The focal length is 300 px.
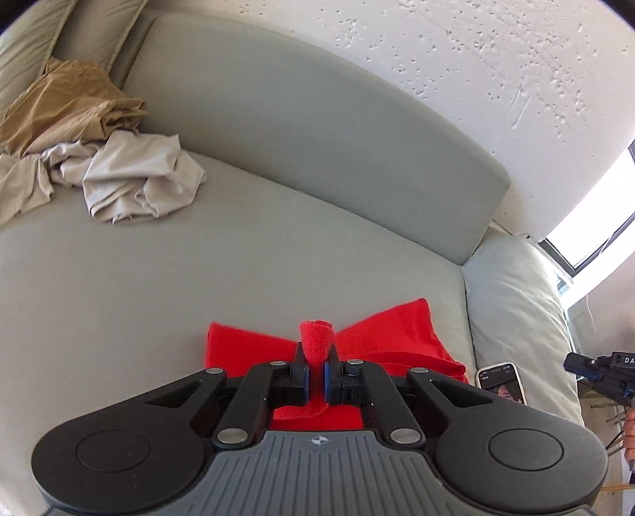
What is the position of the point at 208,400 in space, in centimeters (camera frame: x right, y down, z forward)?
(-3.2, 3.5, 7.5)

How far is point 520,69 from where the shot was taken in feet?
1.42

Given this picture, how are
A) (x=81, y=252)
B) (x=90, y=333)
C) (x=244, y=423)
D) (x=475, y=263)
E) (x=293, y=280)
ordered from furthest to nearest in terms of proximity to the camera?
(x=475, y=263) → (x=293, y=280) → (x=81, y=252) → (x=90, y=333) → (x=244, y=423)

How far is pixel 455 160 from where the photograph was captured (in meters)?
0.53

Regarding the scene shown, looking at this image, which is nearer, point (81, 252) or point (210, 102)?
point (81, 252)

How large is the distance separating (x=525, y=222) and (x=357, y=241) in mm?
631

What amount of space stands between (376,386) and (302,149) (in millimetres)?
507

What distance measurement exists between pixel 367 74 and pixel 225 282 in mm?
470

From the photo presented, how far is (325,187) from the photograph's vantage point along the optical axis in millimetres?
545

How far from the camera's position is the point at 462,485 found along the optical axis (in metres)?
0.04

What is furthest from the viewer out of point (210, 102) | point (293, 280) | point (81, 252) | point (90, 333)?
point (210, 102)

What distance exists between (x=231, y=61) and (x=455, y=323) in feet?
2.12

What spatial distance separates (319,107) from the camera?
1.569 feet

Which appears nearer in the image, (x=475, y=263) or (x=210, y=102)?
(x=210, y=102)

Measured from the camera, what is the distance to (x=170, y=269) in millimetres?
311

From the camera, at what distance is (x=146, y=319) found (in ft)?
0.85

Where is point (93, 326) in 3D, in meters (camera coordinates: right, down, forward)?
(-0.223, 0.047, 0.222)

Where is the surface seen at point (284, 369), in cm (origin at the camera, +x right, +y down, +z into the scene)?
(-1.4, 3.4, 10.5)

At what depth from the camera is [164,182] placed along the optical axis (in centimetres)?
34.9

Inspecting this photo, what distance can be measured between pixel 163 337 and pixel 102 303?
0.255 feet

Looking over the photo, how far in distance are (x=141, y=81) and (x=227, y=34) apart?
0.643 feet

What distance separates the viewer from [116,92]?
377 millimetres

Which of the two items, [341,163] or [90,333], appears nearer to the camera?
[90,333]
